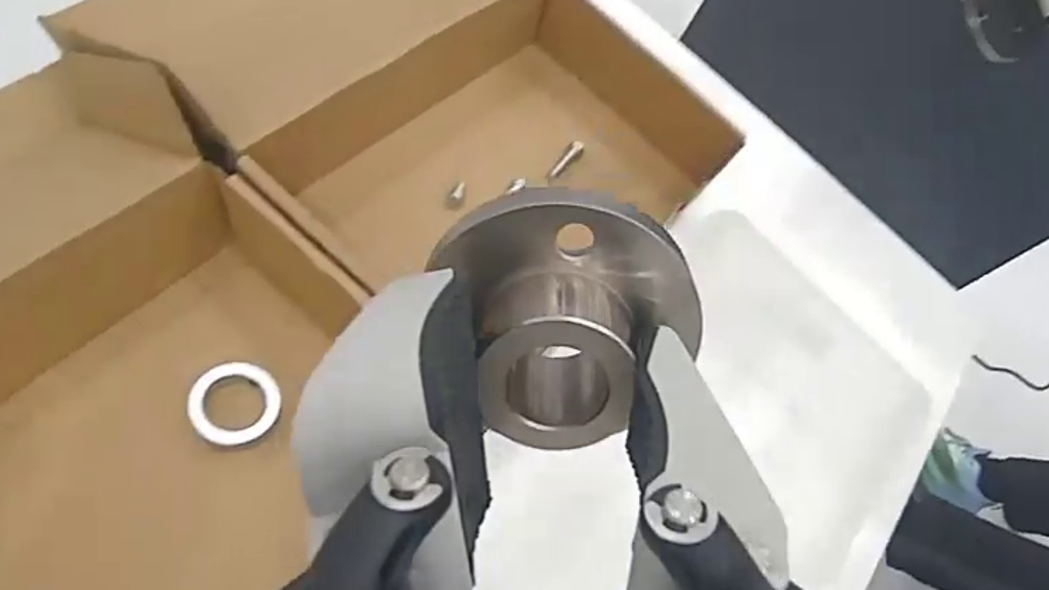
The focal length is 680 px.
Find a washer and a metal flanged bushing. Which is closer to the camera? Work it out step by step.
Washer: at (254, 375), depth ≈ 40.1 cm
Metal flanged bushing: at (566, 276), depth ≈ 12.7 cm
Depths: 12.7 < 40.1
Closer: metal flanged bushing
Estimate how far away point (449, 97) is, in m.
0.55
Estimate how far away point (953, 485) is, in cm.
133.6
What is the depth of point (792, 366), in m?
0.53
